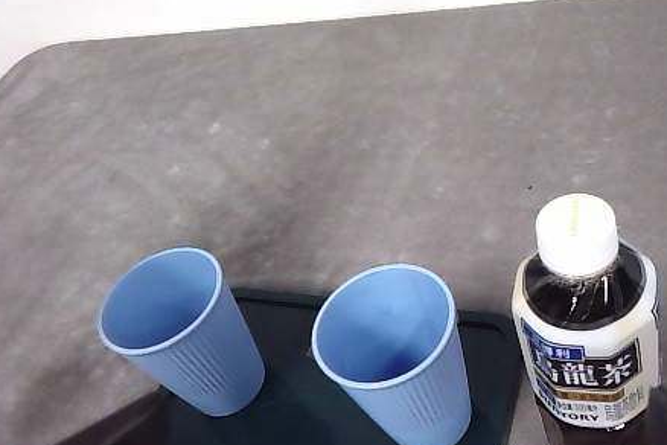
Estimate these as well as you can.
Operator: If the frame were rotated by two half-turns, where would the white cap at x=576, y=224 sit relative to the blue cup at x=171, y=317, left or right?
Robot: right
Operator: If the gripper swept sideways toward the bottle at x=584, y=302, which of its sides, right or left, would the gripper reach first, as seen from the camera?
Robot: left
Operator: If the arm must grab whichever item is horizontally nearer the right edge of the image, which does it take, the bottle at x=584, y=302 or the blue cup at x=171, y=317?
Robot: the bottle
Operator: Going from the bottom of the image toward the top, which do you get to later: the white cap at x=576, y=224 or the blue cup at x=171, y=317?
Robot: the white cap
Operator: If the picture loses rows of pixels from its top, does the white cap at x=576, y=224 outlast the blue cup at x=171, y=317?
Robot: no
Operator: To bring the white cap at x=576, y=224 within the gripper's grasp, should the gripper travel toward the camera image's right side?
Robot: yes
